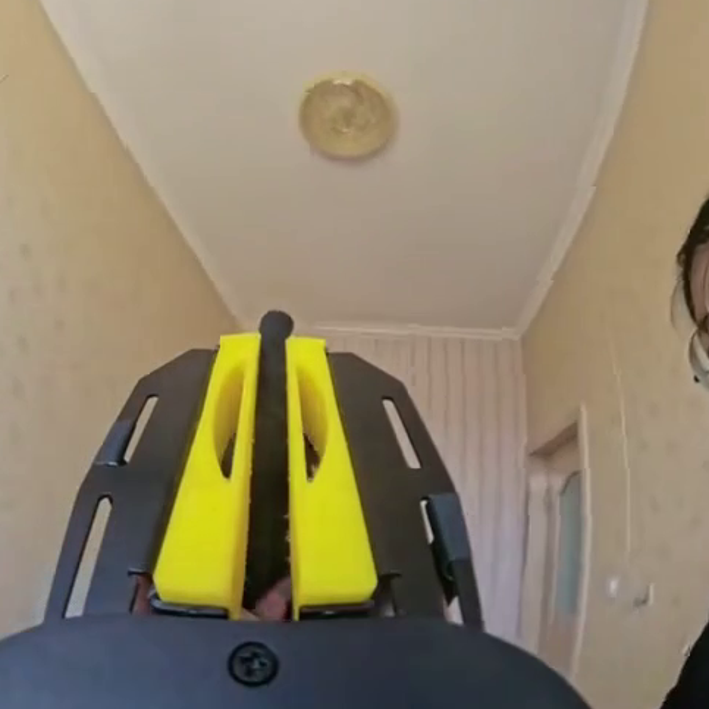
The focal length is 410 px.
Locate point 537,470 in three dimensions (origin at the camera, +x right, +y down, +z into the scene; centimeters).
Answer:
(122.5, 74.9, 258.8)

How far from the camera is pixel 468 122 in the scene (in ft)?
5.122

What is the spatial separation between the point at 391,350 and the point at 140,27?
7.930ft

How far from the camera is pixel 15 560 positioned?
3.378 ft

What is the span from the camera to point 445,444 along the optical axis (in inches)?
104.04

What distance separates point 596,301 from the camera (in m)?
1.827

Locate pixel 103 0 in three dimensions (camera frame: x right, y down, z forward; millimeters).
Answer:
(-846, -1315, 982)

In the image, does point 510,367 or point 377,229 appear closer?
point 377,229

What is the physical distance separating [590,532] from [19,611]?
2329 mm

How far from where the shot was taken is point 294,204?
6.465 ft

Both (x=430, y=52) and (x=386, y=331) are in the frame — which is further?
(x=386, y=331)

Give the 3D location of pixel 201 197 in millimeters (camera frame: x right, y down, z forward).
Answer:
(-743, -792, 1888)

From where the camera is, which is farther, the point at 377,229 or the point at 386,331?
the point at 386,331

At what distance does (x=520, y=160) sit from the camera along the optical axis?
1.713 meters

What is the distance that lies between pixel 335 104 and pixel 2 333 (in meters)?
1.515

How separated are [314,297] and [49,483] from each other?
74.42 inches

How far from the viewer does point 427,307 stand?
272.4 centimetres

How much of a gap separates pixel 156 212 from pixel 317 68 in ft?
3.499

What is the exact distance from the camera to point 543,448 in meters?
2.480

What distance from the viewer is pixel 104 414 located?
1.554m

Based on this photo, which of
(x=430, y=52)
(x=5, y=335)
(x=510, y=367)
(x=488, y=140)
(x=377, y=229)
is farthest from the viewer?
(x=510, y=367)

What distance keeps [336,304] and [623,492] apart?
1.957 m

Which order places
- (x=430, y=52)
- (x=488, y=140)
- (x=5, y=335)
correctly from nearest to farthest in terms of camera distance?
(x=5, y=335)
(x=430, y=52)
(x=488, y=140)
